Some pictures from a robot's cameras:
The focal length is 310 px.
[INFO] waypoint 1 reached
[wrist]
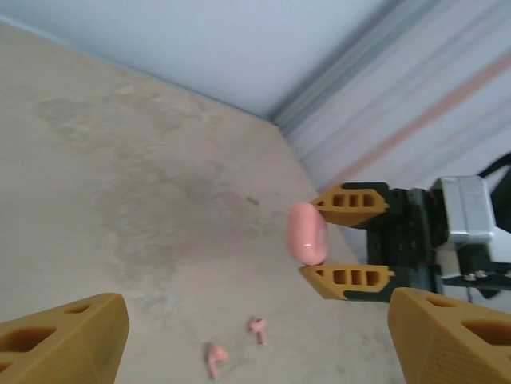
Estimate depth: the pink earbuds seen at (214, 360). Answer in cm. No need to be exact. 33
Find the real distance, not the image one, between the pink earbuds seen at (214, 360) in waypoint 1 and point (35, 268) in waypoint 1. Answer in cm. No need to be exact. 20
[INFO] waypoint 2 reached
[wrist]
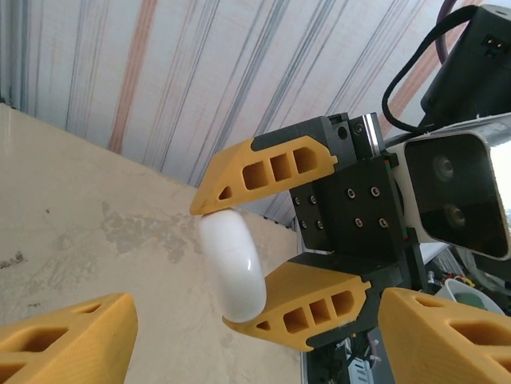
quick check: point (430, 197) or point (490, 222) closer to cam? point (490, 222)
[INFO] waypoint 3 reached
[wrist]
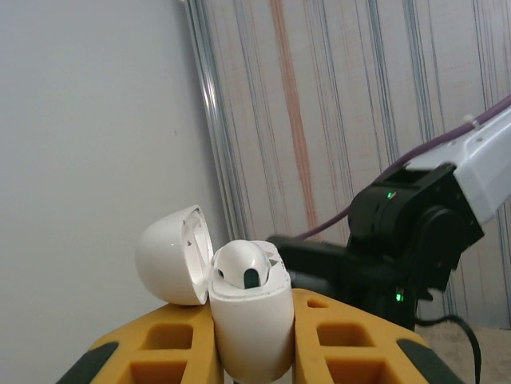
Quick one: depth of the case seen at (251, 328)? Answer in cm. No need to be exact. 7
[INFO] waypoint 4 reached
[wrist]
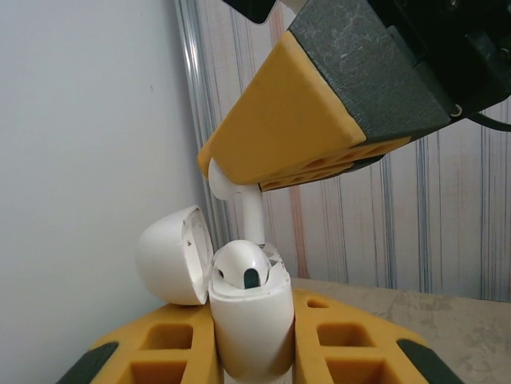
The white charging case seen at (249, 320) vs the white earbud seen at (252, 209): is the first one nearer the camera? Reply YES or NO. YES
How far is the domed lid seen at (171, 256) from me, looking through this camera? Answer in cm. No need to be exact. 7
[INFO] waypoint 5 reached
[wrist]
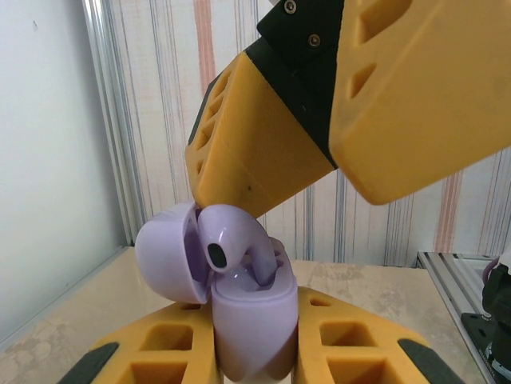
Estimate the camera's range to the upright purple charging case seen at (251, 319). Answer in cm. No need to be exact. 6
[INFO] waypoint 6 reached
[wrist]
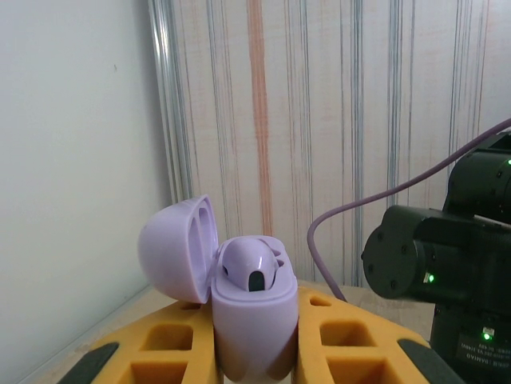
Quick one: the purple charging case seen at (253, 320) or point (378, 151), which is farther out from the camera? point (378, 151)
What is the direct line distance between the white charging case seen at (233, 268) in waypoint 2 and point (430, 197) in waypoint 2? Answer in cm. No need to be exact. 8
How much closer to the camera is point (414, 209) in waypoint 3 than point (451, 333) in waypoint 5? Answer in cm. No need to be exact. 27
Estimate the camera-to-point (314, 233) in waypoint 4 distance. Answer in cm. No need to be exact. 82
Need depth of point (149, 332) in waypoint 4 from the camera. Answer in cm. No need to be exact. 7
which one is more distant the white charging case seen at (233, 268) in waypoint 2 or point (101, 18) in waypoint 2 point (101, 18) in waypoint 2
